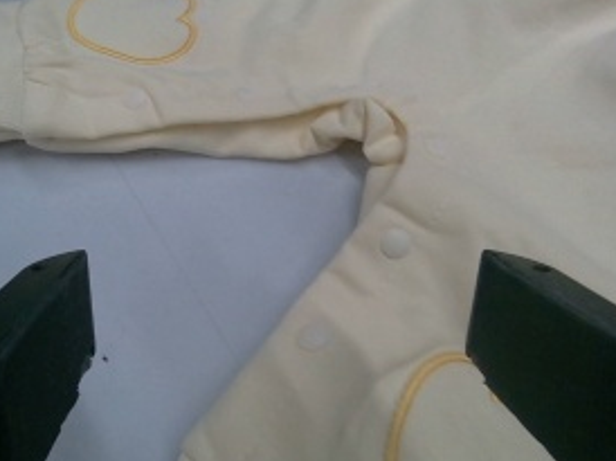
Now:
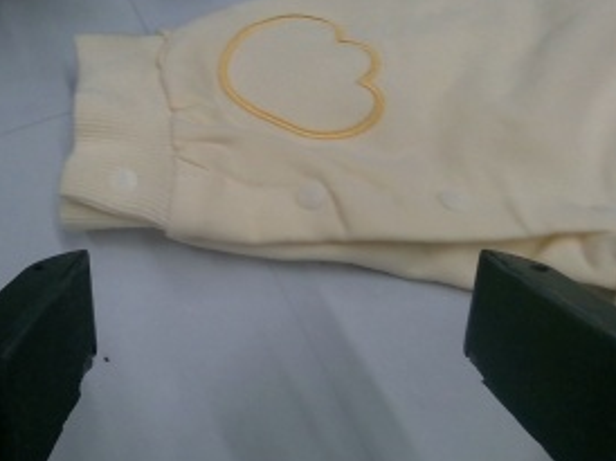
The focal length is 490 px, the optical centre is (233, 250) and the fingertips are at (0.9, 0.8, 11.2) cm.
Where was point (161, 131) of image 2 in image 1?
[15, 63]
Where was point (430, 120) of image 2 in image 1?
[234, 41]
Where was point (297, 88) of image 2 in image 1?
[130, 28]
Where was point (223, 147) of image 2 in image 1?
[65, 70]
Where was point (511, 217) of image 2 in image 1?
[288, 99]
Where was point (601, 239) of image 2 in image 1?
[348, 105]
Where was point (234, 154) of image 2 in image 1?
[74, 75]
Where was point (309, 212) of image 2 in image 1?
[133, 111]
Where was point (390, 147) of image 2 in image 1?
[200, 63]
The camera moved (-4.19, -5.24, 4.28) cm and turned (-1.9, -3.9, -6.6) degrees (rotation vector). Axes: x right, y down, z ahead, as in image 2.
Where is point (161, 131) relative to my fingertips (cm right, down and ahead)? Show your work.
In image 1: (15, 63)
Lens distortion: small
Without the rotation = (15, 63) rotated by (1.9, 3.9, 6.6) degrees = (74, 28)
Shift in y = 28 - 131 = -103 px
Pixels from centre = 28 - 250 = -222 px
Depth = (focal length × move down - pixels from centre × move ahead) / shift = (490 × (-5.24) - (-222) × 4.28) / (-103) = (-2567.6 - (-950.16)) / (-103) = -1617.44 / (-103) = 15.7 cm
Right of the camera = (x - centre x) × depth / focal length = (161 - 233) × 15.7 / 490 = -2.3 cm
Down from the camera = (y - centre y) × depth / focal length = (131 - 250) × 15.7 / 490 = -3.8 cm
From the fingertips = (right, down, depth) - fingertips = (-2.3, -3.8, 15.7) - (0.9, 0.8, 11.2) = (-3.2, -4.6, 4.5) cm
If I closed now, would that point be between the fingertips? no
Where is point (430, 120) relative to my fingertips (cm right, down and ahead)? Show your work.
In image 1: (234, 41)
Lens distortion: small
Without the rotation = (234, 41) rotated by (1.9, 3.9, 6.6) degrees = (293, 24)
Shift in x = 293 - 430 = -137 px
Pixels from centre = 293 - 233 = 60 px
Depth = (focal length × move right - pixels from centre × move ahead) / shift = (490 × (-4.19) - 60 × 4.28) / (-137) = (-2053.1 - 256.8) / (-137) = -2309.9 / (-137) = 16.9 cm
Right of the camera = (x - centre x) × depth / focal length = (430 - 233) × 16.9 / 490 = 6.8 cm
Down from the camera = (y - centre y) × depth / focal length = (120 - 250) × 16.9 / 490 = -4.5 cm
From the fingertips = (right, down, depth) - fingertips = (6.8, -4.5, 16.9) - (0.9, 0.8, 11.2) = (5.9, -5.3, 5.7) cm
If I closed now, would that point be between the fingertips? no
